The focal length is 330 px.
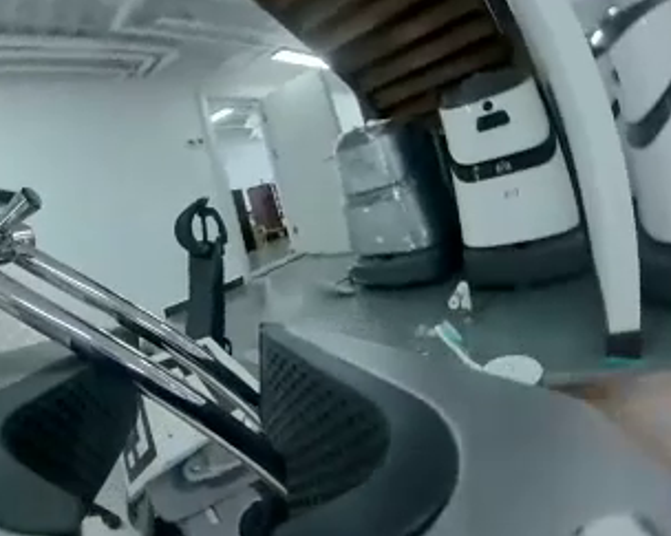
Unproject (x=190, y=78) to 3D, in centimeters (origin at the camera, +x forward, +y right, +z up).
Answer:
(260.8, -129.0, 178.5)

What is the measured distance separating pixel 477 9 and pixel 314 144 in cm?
188.0

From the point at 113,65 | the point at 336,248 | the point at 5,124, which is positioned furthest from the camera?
the point at 336,248

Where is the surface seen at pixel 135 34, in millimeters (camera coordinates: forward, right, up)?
(1662, -1329, 1639)

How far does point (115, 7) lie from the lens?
1.509 metres

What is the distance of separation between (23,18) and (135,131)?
4.192 ft

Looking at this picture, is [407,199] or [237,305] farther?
[237,305]

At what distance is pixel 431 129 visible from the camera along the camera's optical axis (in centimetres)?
213.9

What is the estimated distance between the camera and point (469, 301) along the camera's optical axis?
63.57 inches

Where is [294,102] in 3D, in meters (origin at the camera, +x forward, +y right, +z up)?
(3.164, -0.334, 1.664)

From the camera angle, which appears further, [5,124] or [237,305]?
[237,305]

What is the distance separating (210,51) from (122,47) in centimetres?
99.6

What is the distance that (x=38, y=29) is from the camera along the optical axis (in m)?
1.286

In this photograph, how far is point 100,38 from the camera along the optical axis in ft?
5.081

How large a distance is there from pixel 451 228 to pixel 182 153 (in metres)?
2.182

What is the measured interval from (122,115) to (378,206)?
6.823 ft

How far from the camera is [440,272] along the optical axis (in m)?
2.105

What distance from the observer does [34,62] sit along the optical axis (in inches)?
52.63

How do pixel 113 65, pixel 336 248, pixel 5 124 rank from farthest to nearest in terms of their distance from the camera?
pixel 336 248, pixel 113 65, pixel 5 124

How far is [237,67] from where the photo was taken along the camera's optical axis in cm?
294.1

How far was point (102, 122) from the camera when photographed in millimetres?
1937

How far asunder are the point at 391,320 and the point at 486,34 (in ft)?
6.104

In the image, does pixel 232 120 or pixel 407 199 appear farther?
pixel 232 120
